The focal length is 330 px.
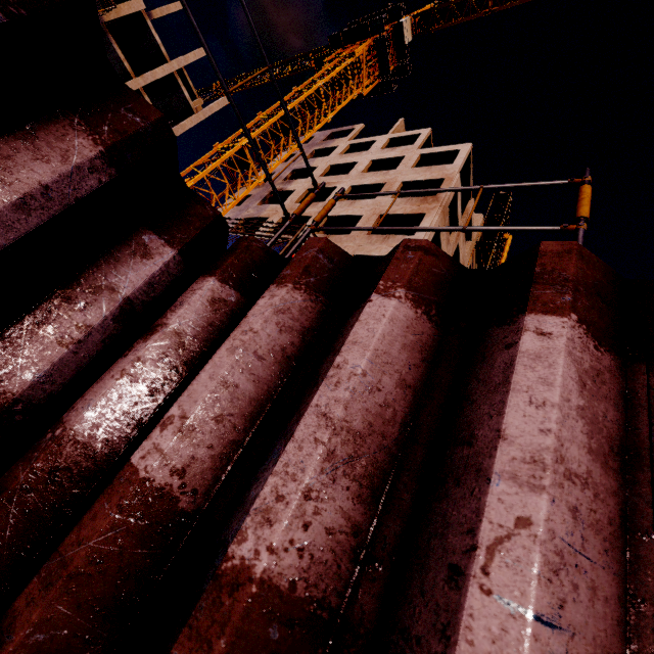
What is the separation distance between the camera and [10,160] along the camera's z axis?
3.85 ft

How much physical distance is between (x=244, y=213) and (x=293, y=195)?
4.36 meters

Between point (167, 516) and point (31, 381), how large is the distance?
2.63ft

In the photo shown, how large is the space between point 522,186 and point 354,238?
695 inches

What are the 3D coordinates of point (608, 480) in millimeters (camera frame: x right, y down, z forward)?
(630, 344, 732)

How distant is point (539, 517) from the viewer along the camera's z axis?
64 cm

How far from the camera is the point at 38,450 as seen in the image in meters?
1.22

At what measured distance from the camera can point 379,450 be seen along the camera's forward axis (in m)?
0.93

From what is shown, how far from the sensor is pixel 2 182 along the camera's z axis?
1.14 m

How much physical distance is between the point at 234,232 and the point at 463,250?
23.5 m

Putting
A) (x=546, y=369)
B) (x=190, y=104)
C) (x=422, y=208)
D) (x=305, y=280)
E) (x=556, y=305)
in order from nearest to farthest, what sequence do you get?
(x=546, y=369)
(x=556, y=305)
(x=305, y=280)
(x=422, y=208)
(x=190, y=104)

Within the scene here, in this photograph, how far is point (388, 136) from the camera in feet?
94.0

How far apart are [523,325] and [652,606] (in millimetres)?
624

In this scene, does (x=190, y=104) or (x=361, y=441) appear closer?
(x=361, y=441)

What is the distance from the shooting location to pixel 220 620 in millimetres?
690

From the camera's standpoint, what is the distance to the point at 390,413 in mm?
989

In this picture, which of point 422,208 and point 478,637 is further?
point 422,208

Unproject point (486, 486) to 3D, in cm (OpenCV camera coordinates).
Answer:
(35, 35, 71)

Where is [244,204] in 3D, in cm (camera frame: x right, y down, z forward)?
(-713, -1058, 2834)

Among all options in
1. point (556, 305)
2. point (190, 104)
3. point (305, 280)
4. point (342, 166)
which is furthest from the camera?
point (190, 104)

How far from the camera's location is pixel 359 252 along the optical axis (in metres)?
18.2

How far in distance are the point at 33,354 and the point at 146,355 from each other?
1.29 ft
